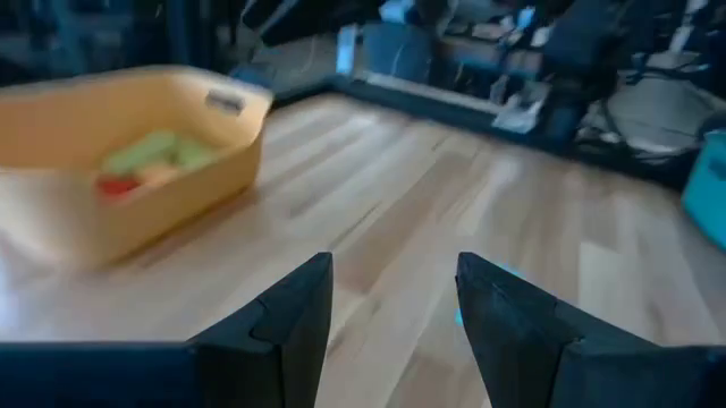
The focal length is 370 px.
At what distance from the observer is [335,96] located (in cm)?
62.2

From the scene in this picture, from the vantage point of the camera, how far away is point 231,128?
36.7 cm

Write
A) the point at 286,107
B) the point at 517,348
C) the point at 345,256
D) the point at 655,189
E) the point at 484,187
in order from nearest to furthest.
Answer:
the point at 517,348
the point at 345,256
the point at 484,187
the point at 655,189
the point at 286,107

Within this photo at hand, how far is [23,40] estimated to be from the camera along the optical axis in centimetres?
297.1

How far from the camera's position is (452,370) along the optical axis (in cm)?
20.5

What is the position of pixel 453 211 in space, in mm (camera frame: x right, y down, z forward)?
(84, 4, 351)

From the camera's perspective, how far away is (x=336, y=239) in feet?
0.965

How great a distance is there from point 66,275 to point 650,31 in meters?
0.596

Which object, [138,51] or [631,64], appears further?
[138,51]

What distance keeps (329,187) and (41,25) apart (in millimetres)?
3865

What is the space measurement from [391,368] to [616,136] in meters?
0.498

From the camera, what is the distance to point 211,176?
28.0 centimetres

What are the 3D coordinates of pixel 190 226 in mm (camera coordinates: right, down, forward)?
(-137, 15, 286)

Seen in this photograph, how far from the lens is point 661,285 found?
292 mm

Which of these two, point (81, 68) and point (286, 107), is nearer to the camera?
point (286, 107)

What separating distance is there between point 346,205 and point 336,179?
0.159 ft

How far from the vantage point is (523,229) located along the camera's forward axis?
0.339 m

